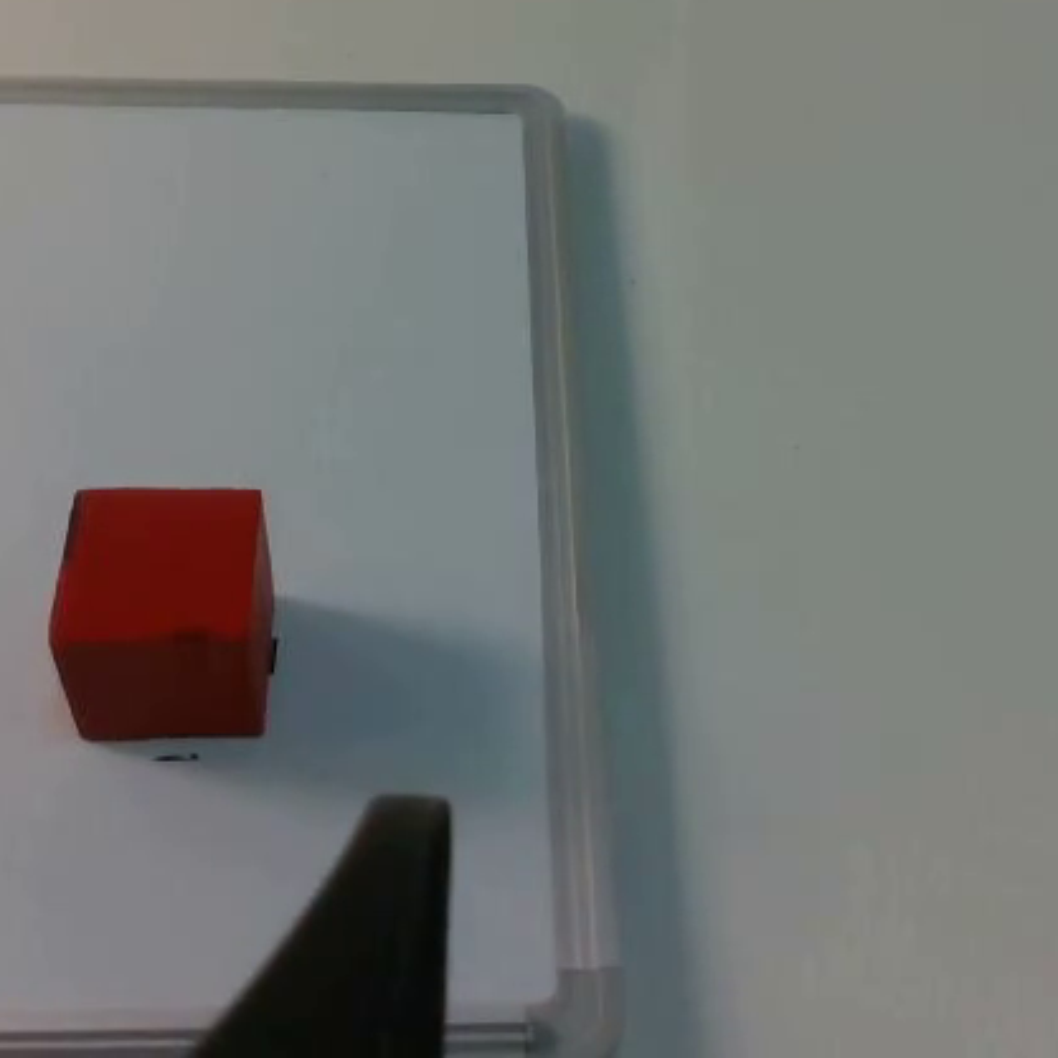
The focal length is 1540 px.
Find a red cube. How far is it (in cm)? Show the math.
Location: (163, 602)
Edge pixels: (162, 490), (162, 737)
Span in the image = 737 - 490 = 247 px
Physical span ≈ 6.6 cm
Depth = focal length * physical span / span in the image = 1540 * 6.6 / 247 = 41.1 cm
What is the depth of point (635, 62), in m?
0.651
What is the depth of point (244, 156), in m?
0.592
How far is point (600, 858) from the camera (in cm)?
40.3
